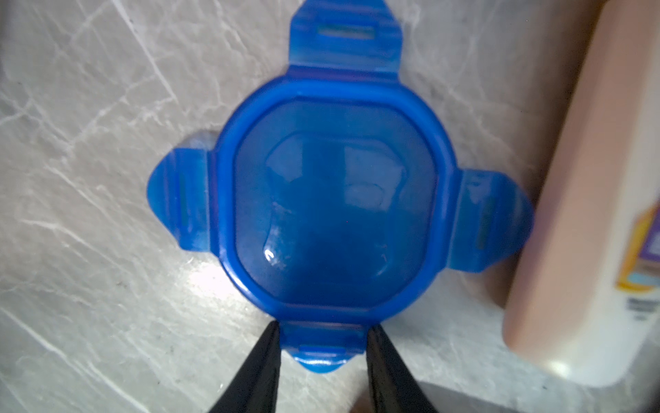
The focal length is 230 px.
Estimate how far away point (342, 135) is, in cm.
7.7
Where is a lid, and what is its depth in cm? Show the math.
Pixel: (331, 200)
Endpoints: (257, 90), (411, 302)
Span in pixels = √((411 - 257)² + (302 - 90)²) = 262 px
Actual span ≈ 8.9 cm
Depth = focal length · actual span / span in pixels = 230 · 8.9 / 262 = 7.8 cm
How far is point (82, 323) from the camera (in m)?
0.098
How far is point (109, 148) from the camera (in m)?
0.083
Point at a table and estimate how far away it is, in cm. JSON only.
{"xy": [89, 178], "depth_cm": 8.5}
